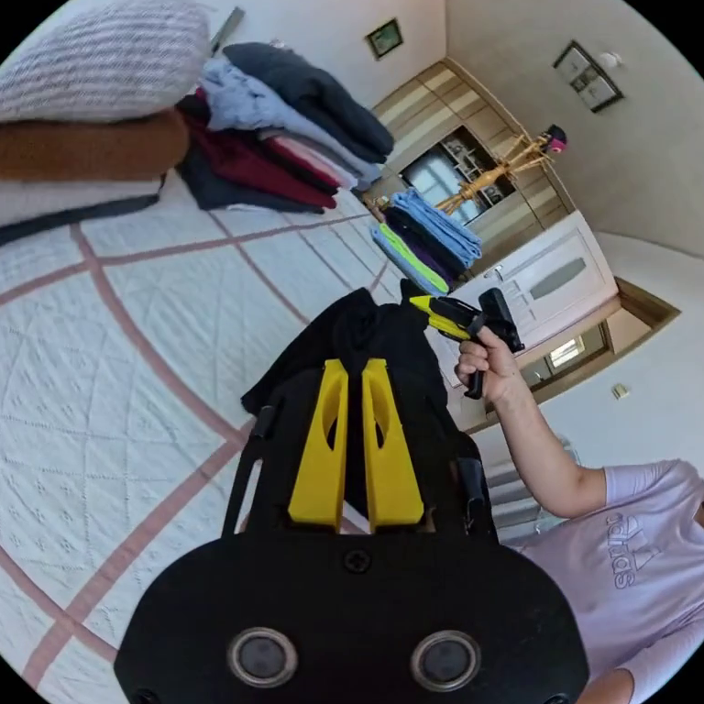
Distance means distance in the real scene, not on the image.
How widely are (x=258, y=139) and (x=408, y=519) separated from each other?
1.588ft

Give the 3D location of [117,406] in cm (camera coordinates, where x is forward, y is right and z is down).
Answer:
(15.4, -19.1, 4.2)

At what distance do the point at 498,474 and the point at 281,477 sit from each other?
78.05 inches

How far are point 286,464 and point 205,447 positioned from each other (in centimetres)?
17.3

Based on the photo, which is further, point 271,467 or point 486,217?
point 486,217

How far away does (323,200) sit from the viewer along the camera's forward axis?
600 mm

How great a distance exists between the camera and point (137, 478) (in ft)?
0.457

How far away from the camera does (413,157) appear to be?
11.207 ft

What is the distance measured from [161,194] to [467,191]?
84.54 inches

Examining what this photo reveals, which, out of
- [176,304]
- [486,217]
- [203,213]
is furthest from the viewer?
[486,217]

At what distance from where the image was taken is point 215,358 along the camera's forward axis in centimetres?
25.2

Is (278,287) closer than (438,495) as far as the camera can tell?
No

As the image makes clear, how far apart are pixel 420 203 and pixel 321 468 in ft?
3.731

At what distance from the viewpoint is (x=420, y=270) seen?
1.095 metres

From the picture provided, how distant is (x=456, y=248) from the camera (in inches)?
40.36

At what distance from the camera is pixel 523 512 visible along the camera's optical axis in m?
1.154

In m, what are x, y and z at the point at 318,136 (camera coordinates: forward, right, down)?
(0.343, -0.053, -0.361)

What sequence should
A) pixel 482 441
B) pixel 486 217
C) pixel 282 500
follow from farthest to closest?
pixel 486 217 → pixel 482 441 → pixel 282 500

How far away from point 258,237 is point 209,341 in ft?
0.864

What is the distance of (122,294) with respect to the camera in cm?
19.6

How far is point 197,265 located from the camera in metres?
0.293

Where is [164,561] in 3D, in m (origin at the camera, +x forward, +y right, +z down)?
(0.118, -0.138, 0.153)

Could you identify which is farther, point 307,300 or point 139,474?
point 307,300
